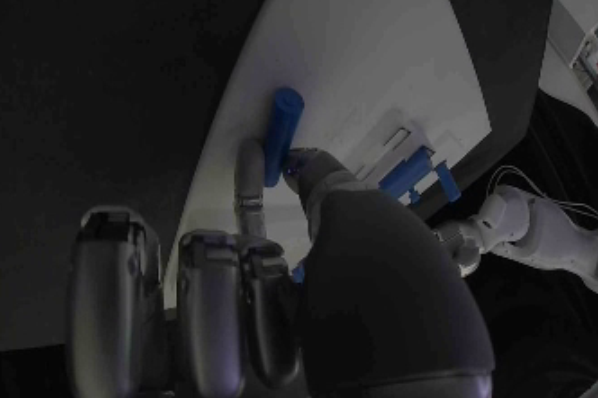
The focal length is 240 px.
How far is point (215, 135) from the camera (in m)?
0.11
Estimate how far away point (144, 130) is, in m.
0.10
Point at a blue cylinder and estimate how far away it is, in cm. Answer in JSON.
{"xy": [287, 107], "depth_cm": 10.6}
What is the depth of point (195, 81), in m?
0.09
